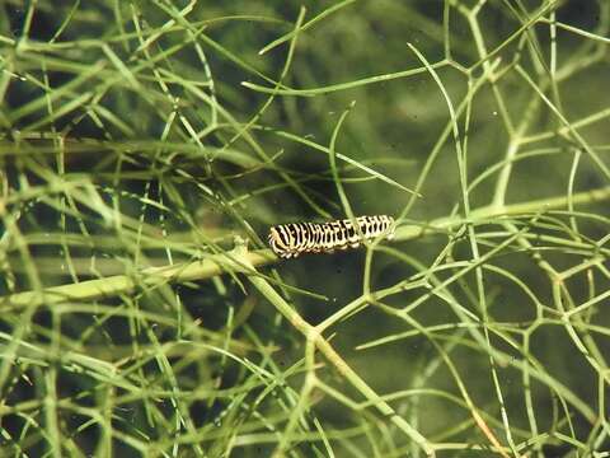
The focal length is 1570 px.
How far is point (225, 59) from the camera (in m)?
0.40
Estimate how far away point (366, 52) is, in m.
0.42
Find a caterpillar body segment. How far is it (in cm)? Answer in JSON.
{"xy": [327, 235], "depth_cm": 32.9}
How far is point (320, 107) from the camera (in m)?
0.41
